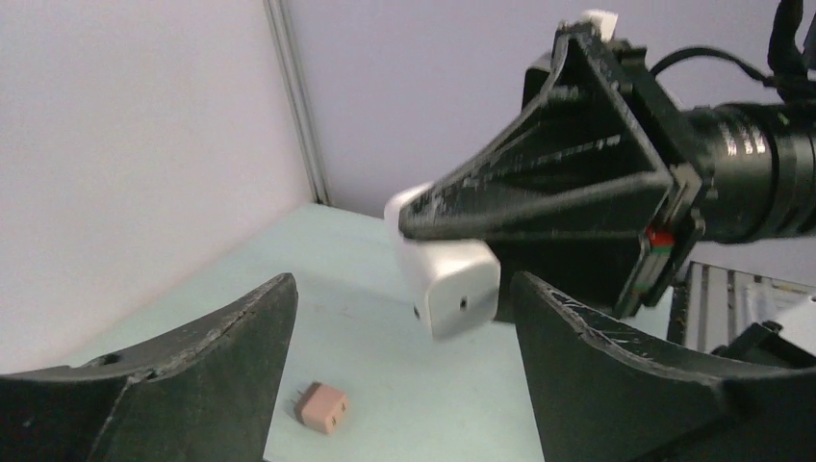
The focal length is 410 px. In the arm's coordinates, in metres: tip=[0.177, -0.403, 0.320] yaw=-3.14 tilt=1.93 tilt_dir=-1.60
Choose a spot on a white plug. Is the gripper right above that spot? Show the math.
White plug: pixel (451, 269)
Going straight down, the gripper lands at: (404, 281)
Error right in the picture ≈ 0.016 m
Error up in the picture ≈ -0.011 m, ignoring height (the point only appears above the landing spot because of the viewpoint)
Picture right, in the arm's axes = (cos(yaw), sin(yaw)) = (cos(-3.14), sin(-3.14)) = (-1.000, -0.002)
Picture up, in the arm's axes = (-sin(yaw), cos(yaw)) = (0.002, -1.000)
Move = error right × picture right + error up × picture up = 0.016 × (-1.000, -0.002) + (-0.011) × (0.002, -1.000) = (-0.016, 0.011) m
New position = tip + move = (0.177, -0.403) + (-0.016, 0.011) = (0.161, -0.392) m
Length of the move = √((-0.016)² + 0.011²) = 0.019 m
Lined up (within 0.02 m)? 0.019 < 0.02, so yes
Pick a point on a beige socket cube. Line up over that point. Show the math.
Beige socket cube: pixel (321, 408)
Going straight down, the gripper lands at: (404, 281)
Error right in the picture ≈ -0.121 m
Error up in the picture ≈ 0.164 m, ignoring height (the point only appears below the landing spot because of the viewpoint)
Picture right, in the arm's axes = (cos(yaw), sin(yaw)) = (cos(-3.14), sin(-3.14)) = (-1.000, -0.002)
Picture up, in the arm's axes = (-sin(yaw), cos(yaw)) = (0.002, -1.000)
Move = error right × picture right + error up × picture up = -0.121 × (-1.000, -0.002) + 0.164 × (0.002, -1.000) = (0.121, -0.164) m
New position = tip + move = (0.177, -0.403) + (0.121, -0.164) = (0.298, -0.567) m
Length of the move = √(0.121² + (-0.164)²) = 0.204 m
Lined up already (within 0.02 m)? 0.204 ≥ 0.02, so no
